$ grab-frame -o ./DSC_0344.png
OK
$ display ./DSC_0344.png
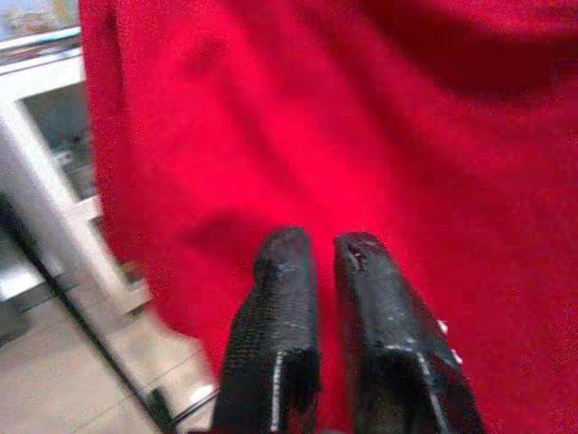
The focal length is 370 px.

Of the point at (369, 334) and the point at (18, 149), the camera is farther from the point at (18, 149).
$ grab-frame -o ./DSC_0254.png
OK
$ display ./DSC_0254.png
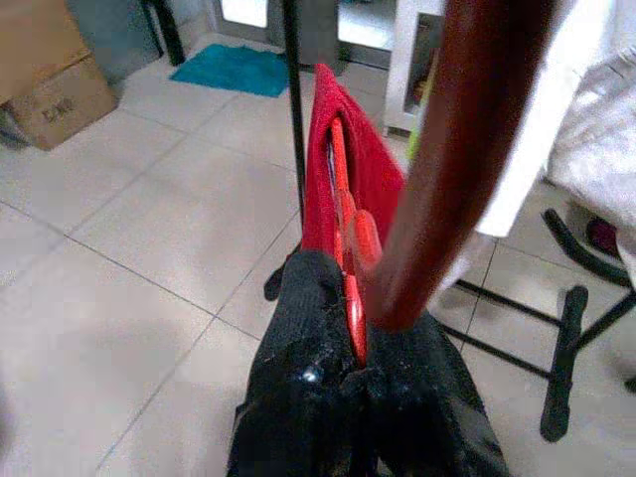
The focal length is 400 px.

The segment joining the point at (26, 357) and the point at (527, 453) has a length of 105.3 centimetres.
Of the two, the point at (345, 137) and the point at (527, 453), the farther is the point at (527, 453).
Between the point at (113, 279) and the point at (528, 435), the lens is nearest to the point at (528, 435).
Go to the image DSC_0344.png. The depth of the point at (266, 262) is 7.3 centimetres.
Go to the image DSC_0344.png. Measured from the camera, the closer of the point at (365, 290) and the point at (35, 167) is the point at (365, 290).
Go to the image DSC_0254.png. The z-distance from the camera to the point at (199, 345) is 89.7 centimetres.
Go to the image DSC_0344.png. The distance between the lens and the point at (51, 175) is 93.0 centimetres.
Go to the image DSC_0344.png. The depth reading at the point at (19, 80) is 85.0 centimetres.
